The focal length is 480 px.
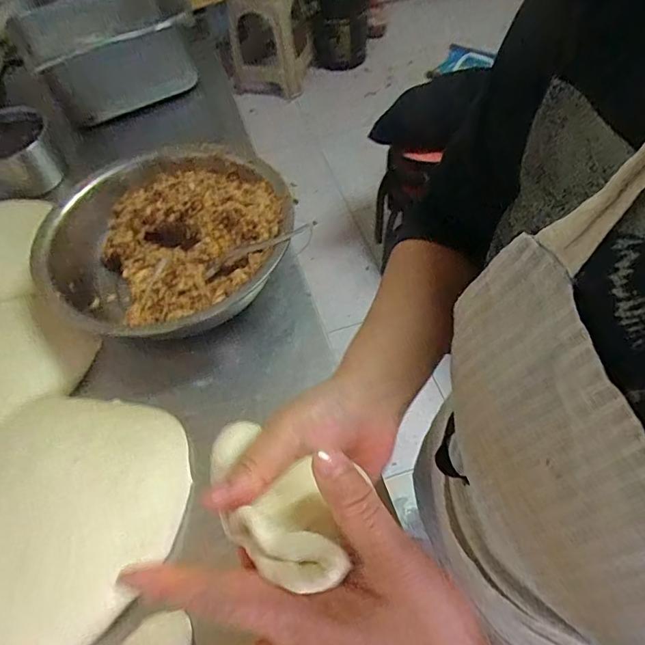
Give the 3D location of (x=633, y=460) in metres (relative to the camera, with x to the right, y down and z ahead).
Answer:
(0.129, 0.057, 0.197)

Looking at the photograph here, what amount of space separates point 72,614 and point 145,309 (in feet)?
1.215

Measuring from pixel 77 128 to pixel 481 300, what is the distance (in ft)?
3.830

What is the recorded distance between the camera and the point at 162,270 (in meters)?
0.698

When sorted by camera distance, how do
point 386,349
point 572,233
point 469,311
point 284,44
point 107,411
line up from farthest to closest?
point 284,44 → point 107,411 → point 386,349 → point 469,311 → point 572,233

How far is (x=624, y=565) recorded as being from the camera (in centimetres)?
20.5

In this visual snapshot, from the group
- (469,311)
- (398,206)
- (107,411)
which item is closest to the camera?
(469,311)

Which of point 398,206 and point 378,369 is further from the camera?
point 398,206

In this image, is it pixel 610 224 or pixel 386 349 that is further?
pixel 386 349

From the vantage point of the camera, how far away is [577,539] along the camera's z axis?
224mm

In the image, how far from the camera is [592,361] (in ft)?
0.709

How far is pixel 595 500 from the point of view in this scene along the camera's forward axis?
8.39 inches

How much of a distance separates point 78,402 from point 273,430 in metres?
0.440

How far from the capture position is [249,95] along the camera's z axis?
2202 millimetres

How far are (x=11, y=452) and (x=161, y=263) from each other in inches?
12.54

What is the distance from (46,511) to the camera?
497mm

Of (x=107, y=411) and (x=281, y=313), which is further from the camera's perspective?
(x=281, y=313)

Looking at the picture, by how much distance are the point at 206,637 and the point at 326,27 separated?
252.7cm

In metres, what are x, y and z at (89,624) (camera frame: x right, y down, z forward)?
(-0.233, 0.302, 0.478)

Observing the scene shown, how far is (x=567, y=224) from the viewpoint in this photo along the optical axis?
0.737ft

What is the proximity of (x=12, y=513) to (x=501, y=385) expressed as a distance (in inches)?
19.71

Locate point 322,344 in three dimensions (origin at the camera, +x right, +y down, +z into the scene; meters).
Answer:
(0.000, 0.031, 0.661)

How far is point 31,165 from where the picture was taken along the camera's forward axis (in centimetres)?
91.9
